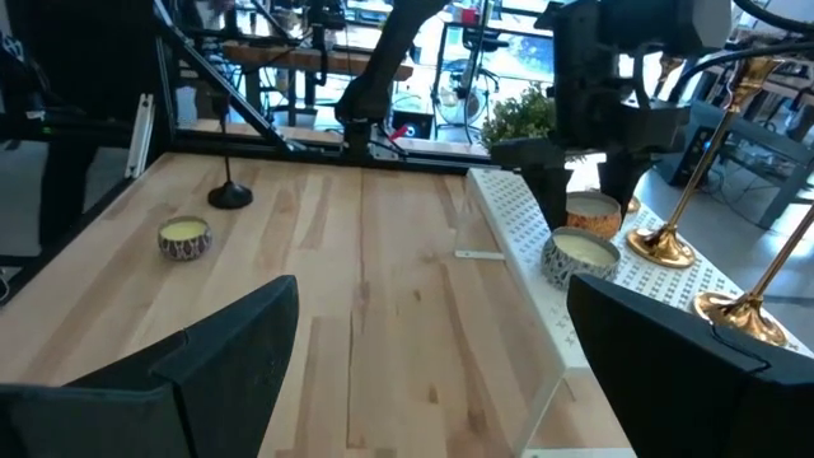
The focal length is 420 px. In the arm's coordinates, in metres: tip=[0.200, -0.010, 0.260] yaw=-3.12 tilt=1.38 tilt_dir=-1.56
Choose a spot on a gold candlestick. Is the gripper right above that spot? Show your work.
Gold candlestick: at (656, 246)
Where the gripper would land: below the image
Gap right in the image ≈ 0.258 m
Gap up in the image ≈ 0.262 m
Image right, in the arm's axes = (cos(yaw), sin(yaw)) = (cos(-3.12), sin(-3.12)) = (-1.000, -0.022)
Image up, in the arm's axes = (-sin(yaw), cos(yaw)) = (0.022, -1.000)
Move = gap right × image right + gap up × image up = 0.258 × (-1.000, -0.022) + 0.262 × (0.022, -1.000) = (-0.252, -0.268) m
New position = tip + move = (0.200, -0.010) + (-0.252, -0.268) = (-0.052, -0.278) m
Distance to move = √((-0.252)² + (-0.268)²) = 0.368 m
Lined up (within 0.02 m)? 0.368 ≥ 0.02, so no
